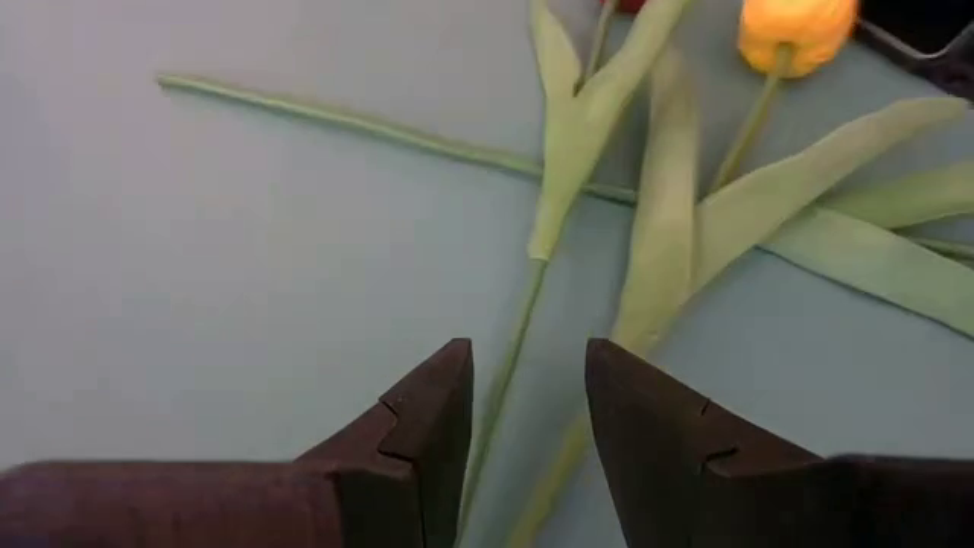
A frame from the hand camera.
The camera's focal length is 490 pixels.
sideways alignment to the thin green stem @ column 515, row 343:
Left by 0.4 cm.
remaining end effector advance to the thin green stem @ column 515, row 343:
1.6 cm.
